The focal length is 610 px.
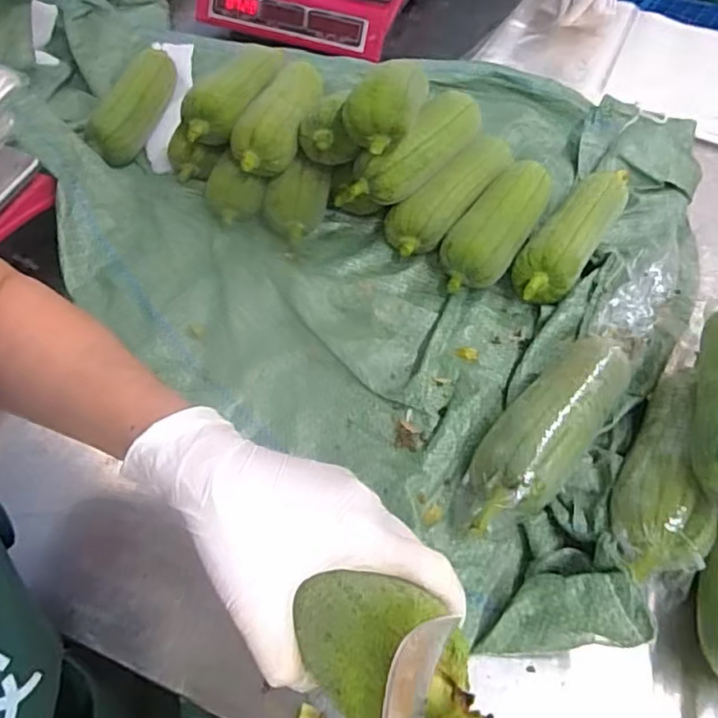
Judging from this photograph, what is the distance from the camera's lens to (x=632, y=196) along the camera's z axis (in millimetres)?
684

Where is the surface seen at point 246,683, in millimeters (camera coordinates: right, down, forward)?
(-77, 218, 425)

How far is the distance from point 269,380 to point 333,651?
32.3cm

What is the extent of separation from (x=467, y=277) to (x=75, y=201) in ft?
1.318

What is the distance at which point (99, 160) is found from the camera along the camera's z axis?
2.116ft

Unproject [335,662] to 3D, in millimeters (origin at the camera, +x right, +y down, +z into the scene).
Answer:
(-10, 121, 252)

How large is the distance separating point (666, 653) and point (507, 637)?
0.117 m

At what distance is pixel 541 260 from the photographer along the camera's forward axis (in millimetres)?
580

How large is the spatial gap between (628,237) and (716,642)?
43.1cm

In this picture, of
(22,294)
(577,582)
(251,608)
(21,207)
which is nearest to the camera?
(251,608)

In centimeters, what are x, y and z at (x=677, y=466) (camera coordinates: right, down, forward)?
(22.9, 7.6, 45.7)

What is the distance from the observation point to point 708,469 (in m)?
0.426

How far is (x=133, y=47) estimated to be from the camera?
0.784 metres

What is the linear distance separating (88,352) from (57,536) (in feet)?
0.700

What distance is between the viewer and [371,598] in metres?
0.260

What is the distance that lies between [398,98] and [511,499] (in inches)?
13.47

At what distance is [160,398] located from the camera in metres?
0.320

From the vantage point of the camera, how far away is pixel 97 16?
2.606 feet

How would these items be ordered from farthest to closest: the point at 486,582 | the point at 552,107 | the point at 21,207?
1. the point at 552,107
2. the point at 21,207
3. the point at 486,582

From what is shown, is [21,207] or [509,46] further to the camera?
[509,46]

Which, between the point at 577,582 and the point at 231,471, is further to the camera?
the point at 577,582

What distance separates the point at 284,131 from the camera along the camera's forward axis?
582 mm

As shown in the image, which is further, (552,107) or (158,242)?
(552,107)
